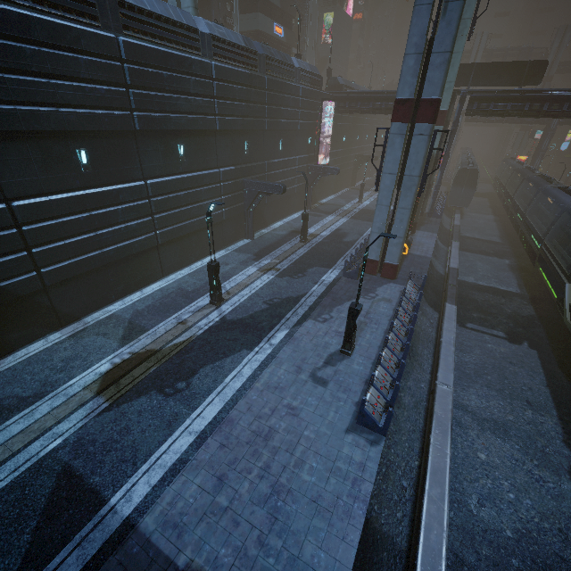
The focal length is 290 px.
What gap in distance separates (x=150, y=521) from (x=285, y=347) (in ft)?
24.4

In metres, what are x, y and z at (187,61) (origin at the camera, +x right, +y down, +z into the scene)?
(-5.33, -12.23, 15.56)

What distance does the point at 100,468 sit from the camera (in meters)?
8.30

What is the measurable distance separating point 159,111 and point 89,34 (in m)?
3.95

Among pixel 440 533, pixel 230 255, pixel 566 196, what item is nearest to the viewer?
pixel 440 533

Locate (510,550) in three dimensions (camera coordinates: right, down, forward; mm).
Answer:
(6195, 7299, 7852)

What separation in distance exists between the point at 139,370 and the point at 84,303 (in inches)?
222

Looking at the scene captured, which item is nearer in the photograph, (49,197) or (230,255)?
(49,197)

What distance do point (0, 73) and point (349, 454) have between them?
1706 centimetres

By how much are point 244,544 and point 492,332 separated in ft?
53.4

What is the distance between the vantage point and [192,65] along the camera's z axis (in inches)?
625

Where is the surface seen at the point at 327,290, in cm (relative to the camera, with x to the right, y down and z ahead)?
(262, 30, 1766)

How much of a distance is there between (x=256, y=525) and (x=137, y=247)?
14.1 metres

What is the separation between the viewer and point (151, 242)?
54.3 feet

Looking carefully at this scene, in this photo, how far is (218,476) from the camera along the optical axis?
27.0ft

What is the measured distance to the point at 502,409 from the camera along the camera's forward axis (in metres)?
11.8

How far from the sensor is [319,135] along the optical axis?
31.5 meters

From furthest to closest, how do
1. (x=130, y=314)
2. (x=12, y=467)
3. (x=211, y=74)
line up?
(x=211, y=74) → (x=130, y=314) → (x=12, y=467)

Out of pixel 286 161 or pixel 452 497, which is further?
pixel 286 161

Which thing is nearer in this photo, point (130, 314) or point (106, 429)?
point (106, 429)

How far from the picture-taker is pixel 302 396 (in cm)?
1073

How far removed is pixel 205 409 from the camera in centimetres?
1012

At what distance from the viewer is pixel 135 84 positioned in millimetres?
13492
